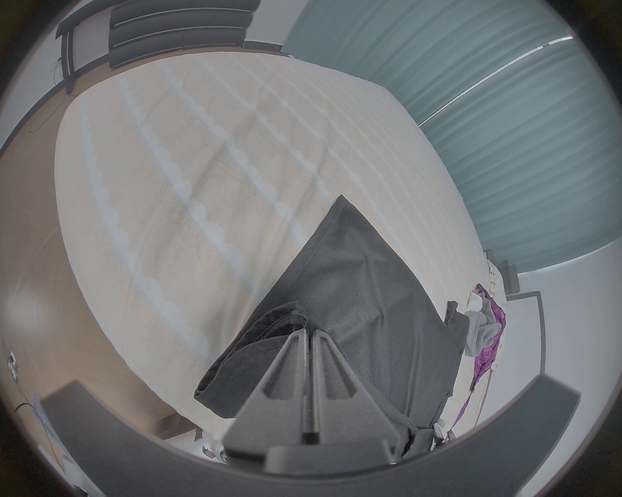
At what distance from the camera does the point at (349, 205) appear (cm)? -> It's roughly 22.8 centimeters from the lens.
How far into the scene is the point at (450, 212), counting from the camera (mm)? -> 569 millimeters or so.
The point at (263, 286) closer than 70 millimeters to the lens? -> Nope.
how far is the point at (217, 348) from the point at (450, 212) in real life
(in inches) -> Roughly 33.1 inches in a straight line.
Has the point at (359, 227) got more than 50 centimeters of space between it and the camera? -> Nope.
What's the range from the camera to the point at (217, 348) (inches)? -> Close to 4.9 inches.
